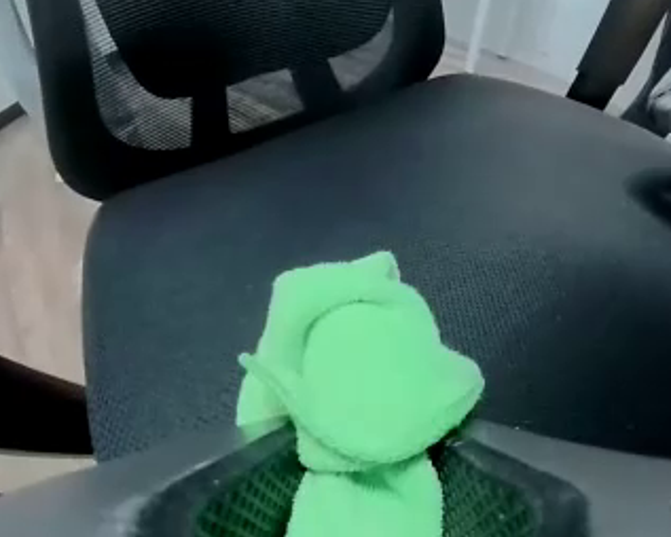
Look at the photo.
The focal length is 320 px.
the cloth seen at (360,447) z-depth - 3.4in
the seat seen at (534,235) z-depth - 6.7in
the surface at (73,292) z-depth - 31.1in
